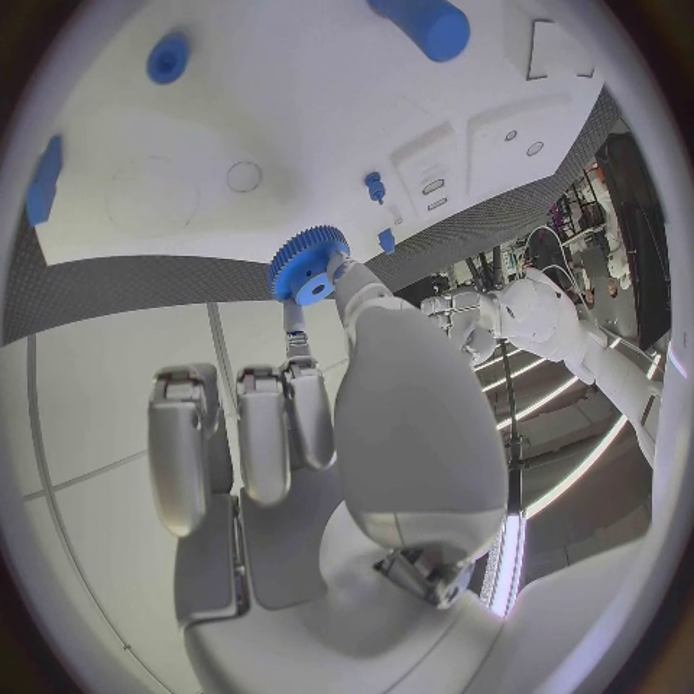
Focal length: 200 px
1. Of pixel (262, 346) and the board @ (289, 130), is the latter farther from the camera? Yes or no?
no
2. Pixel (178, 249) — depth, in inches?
about 5.3 in
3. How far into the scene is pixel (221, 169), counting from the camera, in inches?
about 3.6 in
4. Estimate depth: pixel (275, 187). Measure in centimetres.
about 12.5 cm
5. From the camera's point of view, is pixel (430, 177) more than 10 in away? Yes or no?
no
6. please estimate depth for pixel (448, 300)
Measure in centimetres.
about 27.9 cm
